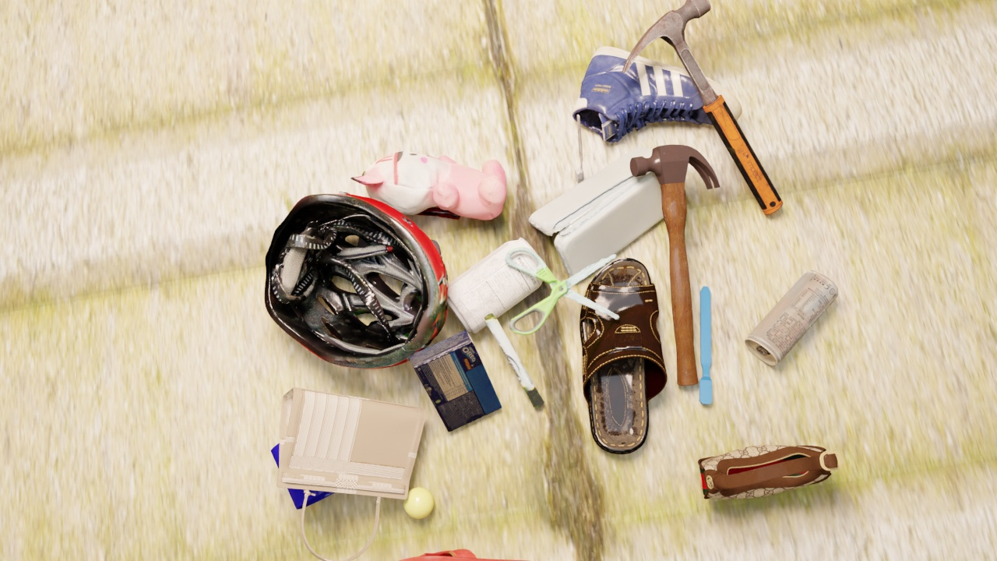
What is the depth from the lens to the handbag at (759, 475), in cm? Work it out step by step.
Edges: (701, 480), (837, 458)
True span across the line of sight ≈ 17.0 cm
Span in the image = √((837 − 701)² + (480 − 458)²) = 138 px
Focal length ≈ 710 px
Depth = focal length × true span ÷ span in the image = 710 × 17.0 ÷ 138 = 87.5 cm
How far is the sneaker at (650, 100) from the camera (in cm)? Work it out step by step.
Edges: (572, 117), (708, 118)
True span across the line of sight ≈ 19.6 cm
Span in the image = √((708 − 572)² + (118 − 117)²) = 136 px
Depth = focal length × true span ÷ span in the image = 710 × 19.6 ÷ 136 = 102.3 cm
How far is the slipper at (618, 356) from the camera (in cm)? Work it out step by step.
Edges: (618, 259), (626, 454)
True span across the line of sight ≈ 26.2 cm
Span in the image = √((626 − 618)² + (454 − 259)²) = 195 px
Depth = focal length × true span ÷ span in the image = 710 × 26.2 ÷ 195 = 95.4 cm
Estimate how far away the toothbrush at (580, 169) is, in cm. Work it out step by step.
Edges: (580, 122), (579, 183)
True span across the line of sight ≈ 8.3 cm
Span in the image = √((580 − 579)² + (183 − 122)²) = 61 px
Depth = focal length × true span ÷ span in the image = 710 × 8.3 ÷ 61 = 96.6 cm
